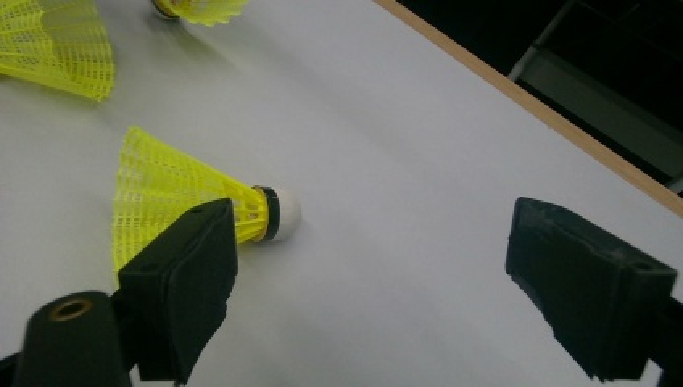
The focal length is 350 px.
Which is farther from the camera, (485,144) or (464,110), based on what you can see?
(464,110)

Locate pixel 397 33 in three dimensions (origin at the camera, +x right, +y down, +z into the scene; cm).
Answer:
(6.4, -18.0, 38.9)

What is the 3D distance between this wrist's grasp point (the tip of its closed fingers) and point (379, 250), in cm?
9.2

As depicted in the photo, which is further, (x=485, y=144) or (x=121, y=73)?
(x=485, y=144)

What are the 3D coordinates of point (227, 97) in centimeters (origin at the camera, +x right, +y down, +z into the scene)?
(-7.7, -6.7, 24.0)

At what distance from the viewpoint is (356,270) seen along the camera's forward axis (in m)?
0.188

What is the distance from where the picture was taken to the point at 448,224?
0.230 metres

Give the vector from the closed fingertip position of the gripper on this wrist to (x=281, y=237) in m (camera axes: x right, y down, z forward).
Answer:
(-0.038, 0.013, 0.061)

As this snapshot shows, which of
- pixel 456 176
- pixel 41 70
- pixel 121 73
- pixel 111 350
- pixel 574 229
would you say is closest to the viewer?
pixel 111 350

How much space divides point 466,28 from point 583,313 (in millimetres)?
1859

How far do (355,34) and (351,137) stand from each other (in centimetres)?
16.0

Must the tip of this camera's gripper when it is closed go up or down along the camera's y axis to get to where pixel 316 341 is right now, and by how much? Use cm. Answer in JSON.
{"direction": "down", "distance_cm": 5.9}

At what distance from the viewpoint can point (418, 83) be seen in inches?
13.11

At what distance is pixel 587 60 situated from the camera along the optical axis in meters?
1.415

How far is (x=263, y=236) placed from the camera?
0.532ft

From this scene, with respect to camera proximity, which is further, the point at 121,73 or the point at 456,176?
the point at 456,176

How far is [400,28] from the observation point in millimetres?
400

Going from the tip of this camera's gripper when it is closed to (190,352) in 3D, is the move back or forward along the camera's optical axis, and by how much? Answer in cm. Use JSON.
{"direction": "back", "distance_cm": 4.4}

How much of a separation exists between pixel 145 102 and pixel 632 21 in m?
1.723

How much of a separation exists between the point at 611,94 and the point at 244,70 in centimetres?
166.3

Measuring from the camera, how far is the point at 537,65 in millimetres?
1504

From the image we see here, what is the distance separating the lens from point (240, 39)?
28.8 cm

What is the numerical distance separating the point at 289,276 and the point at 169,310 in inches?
4.52

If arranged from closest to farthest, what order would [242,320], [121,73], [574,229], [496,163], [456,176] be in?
[574,229] → [242,320] → [121,73] → [456,176] → [496,163]

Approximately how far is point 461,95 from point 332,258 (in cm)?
23.9

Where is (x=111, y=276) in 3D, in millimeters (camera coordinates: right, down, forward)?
(-98, 35, 149)

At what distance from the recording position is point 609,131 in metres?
1.452
